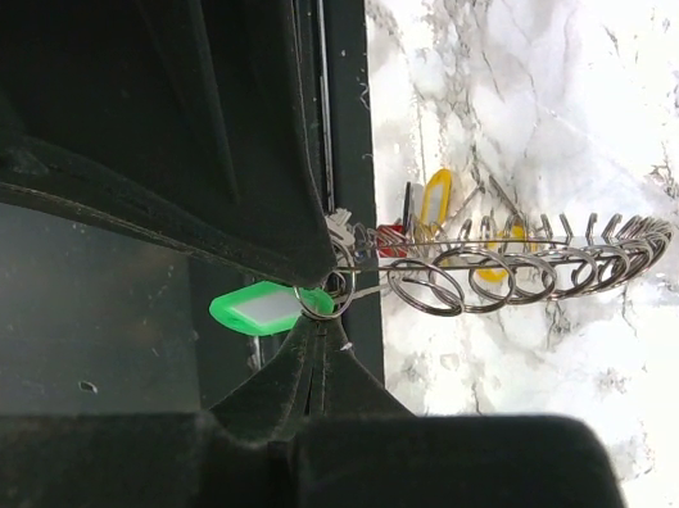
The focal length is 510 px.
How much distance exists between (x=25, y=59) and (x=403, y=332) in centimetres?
29.4

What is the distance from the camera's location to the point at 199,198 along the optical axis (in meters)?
0.097

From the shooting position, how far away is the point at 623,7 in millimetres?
273

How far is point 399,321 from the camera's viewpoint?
340 millimetres

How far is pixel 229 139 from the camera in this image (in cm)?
10.4

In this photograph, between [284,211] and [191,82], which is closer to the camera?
[191,82]

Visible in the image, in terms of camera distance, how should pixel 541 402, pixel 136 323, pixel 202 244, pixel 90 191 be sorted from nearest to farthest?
1. pixel 90 191
2. pixel 202 244
3. pixel 541 402
4. pixel 136 323

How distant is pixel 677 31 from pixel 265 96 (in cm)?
26.1

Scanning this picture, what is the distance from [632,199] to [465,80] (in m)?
0.119

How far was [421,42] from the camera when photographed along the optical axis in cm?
32.0

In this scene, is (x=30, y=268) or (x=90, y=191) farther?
(x=30, y=268)

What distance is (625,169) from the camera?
27.8 centimetres

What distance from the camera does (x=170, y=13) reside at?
3.42 inches

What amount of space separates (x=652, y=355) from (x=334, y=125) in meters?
0.243

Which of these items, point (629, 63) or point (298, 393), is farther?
point (629, 63)

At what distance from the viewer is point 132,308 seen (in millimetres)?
439

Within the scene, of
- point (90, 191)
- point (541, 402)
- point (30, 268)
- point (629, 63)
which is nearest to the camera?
point (90, 191)

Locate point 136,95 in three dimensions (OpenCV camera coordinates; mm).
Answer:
(-35, -27, 87)

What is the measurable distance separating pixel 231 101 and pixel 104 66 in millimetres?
28

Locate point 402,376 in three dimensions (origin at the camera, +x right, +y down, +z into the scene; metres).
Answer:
(0.043, 0.083, 0.342)

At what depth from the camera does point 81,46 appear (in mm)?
79

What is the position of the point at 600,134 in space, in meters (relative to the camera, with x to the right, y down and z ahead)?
(0.147, -0.068, 0.282)

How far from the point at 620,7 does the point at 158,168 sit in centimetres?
28.8
